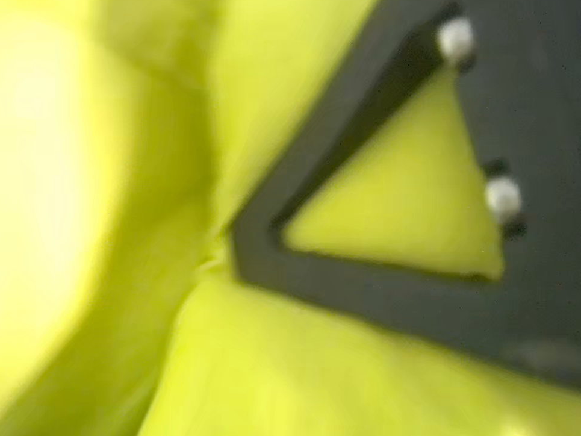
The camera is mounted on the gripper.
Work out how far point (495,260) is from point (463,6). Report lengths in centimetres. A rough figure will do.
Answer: 4 cm
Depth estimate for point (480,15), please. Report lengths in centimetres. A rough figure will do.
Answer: 7 cm
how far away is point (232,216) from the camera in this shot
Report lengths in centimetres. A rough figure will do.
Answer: 11 cm
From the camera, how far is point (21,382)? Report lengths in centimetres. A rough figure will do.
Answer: 9 cm
